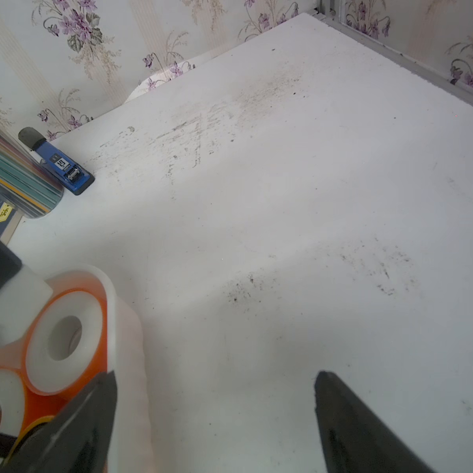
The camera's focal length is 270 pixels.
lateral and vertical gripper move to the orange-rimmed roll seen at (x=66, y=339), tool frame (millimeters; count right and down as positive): -114, 74
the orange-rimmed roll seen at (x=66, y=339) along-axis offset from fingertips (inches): 3.5
